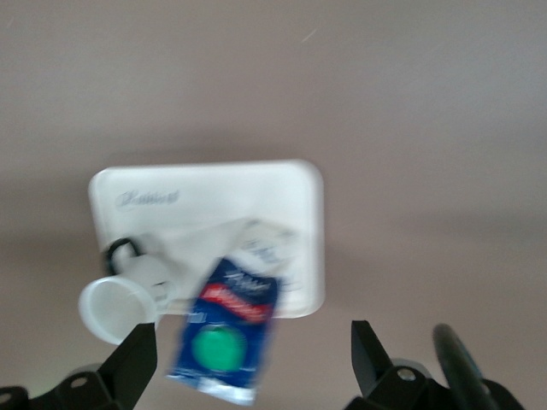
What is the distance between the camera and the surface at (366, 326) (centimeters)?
13.9 cm
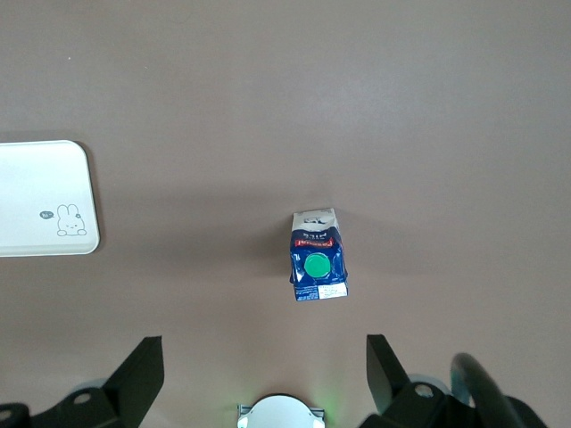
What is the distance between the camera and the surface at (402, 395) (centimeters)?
10.4 cm
